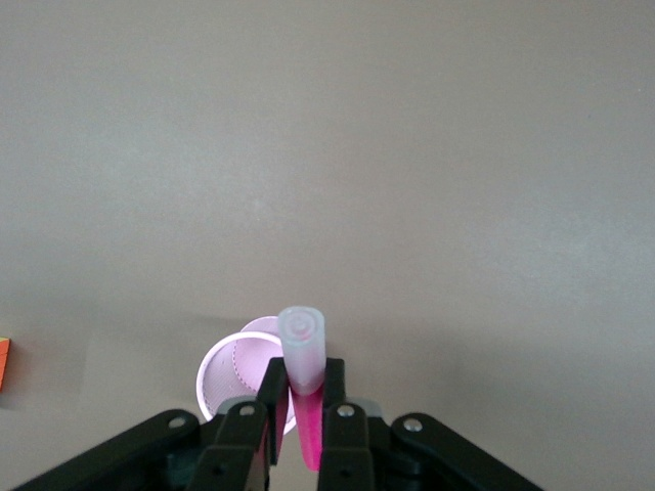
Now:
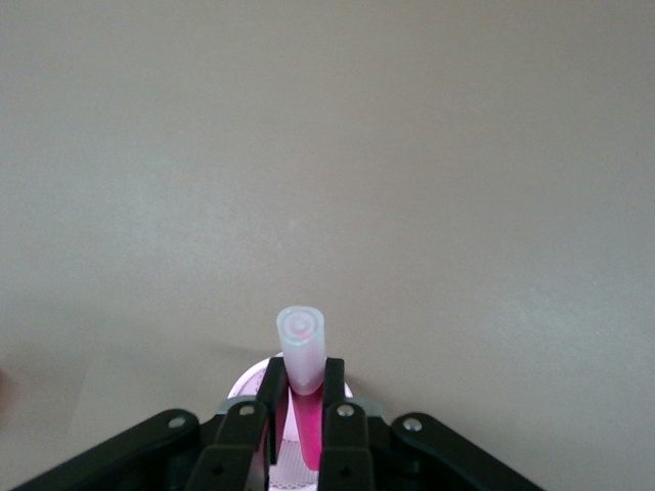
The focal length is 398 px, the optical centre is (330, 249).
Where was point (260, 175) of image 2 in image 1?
[224, 158]
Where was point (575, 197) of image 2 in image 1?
[526, 164]
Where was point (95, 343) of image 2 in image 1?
[92, 318]
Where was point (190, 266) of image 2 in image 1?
[168, 247]
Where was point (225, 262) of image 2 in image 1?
[199, 242]
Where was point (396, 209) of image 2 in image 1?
[353, 184]
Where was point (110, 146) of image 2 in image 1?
[81, 137]
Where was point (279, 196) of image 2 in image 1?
[244, 178]
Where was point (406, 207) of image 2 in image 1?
[363, 182]
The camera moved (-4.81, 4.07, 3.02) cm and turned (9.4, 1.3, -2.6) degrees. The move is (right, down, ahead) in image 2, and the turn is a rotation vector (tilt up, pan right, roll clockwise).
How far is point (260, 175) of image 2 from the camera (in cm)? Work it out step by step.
Match in image 1: (224, 158)
Lens distortion: small
Without the rotation = (224, 158) rotated by (-9.4, -1.3, 2.6) degrees = (220, 220)
Shift in y = 220 − 175 = 45 px
Pixels from centre = 220 − 249 = -29 px
Depth = (focal length × move down − pixels from centre × move ahead) / shift = (398 × 4.07 − (-29) × 3.02) / 45 = (1619.86 − (-87.58)) / 45 = 1707.44 / 45 = 37.9 cm
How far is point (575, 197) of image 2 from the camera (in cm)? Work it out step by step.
Match in image 1: (526, 164)
Lens distortion: small
Without the rotation = (526, 164) rotated by (-9.4, -1.3, 2.6) degrees = (513, 240)
Shift in x = 513 − 575 = -62 px
Pixels from centre = 513 − 330 = 183 px
Depth = (focal length × move right − pixels from centre × move ahead) / shift = (398 × (-4.81) − 183 × 3.02) / (-62) = (-1914.38 − 552.66) / (-62) = -2467.04 / (-62) = 39.8 cm
